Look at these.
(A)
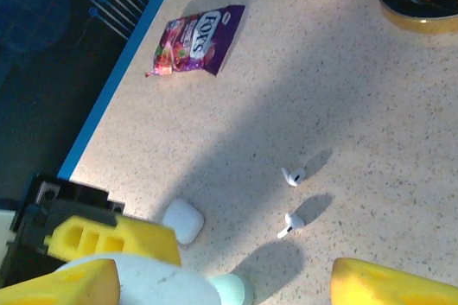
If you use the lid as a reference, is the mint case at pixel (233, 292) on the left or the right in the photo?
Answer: right
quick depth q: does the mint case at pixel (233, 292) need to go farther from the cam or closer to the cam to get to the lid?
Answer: closer
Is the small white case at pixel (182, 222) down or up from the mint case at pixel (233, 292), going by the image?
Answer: up
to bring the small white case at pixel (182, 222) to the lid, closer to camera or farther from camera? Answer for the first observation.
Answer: closer
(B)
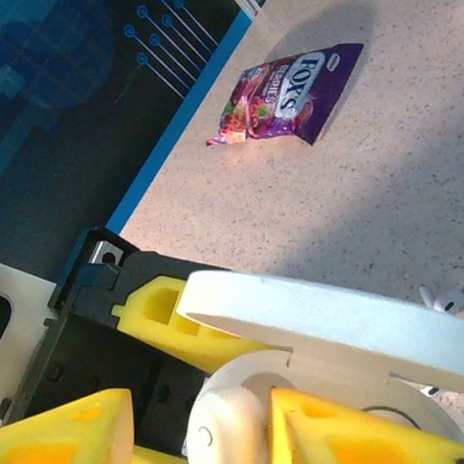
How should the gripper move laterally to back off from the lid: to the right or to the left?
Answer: left
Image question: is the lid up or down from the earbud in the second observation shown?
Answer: up
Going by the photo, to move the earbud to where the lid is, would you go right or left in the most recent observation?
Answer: right
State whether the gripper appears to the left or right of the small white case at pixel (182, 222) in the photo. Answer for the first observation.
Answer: right
